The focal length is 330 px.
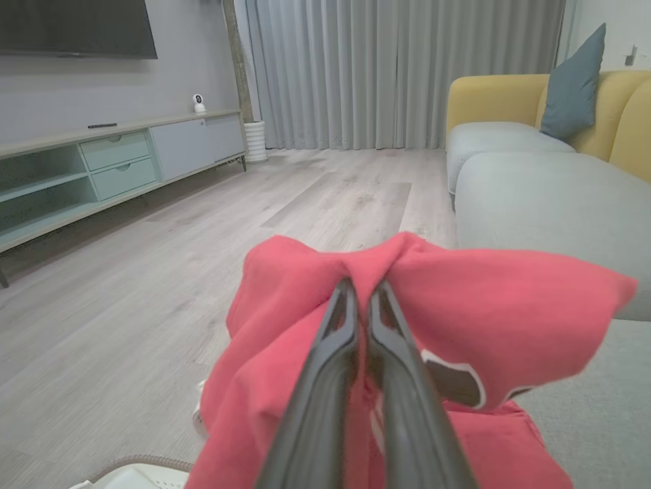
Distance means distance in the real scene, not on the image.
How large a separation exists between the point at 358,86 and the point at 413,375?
384.8cm

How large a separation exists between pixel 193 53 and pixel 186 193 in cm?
127.6

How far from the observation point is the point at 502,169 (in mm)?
1088

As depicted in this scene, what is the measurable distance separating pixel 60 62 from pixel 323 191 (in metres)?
1.60

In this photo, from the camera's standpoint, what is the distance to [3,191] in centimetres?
147.4

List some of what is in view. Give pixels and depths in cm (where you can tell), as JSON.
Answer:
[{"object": "low TV cabinet", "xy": [76, 176], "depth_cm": 167.2}, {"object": "garment", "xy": [482, 305]}]

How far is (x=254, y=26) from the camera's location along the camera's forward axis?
358.8 cm

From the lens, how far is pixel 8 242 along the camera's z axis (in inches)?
55.42

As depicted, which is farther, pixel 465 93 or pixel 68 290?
pixel 465 93

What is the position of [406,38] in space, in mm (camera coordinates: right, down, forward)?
(788, -2001, 3198)

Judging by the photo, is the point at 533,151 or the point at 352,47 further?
the point at 352,47

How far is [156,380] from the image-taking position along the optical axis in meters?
0.88

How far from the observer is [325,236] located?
1.60 metres

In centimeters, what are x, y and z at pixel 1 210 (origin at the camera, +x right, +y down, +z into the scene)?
(-149.5, -15.4, 162.3)

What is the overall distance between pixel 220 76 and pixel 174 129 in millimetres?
1286

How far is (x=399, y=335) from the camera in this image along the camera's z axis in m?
0.08

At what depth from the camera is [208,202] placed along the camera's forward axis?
7.385ft

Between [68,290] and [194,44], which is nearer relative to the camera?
[68,290]
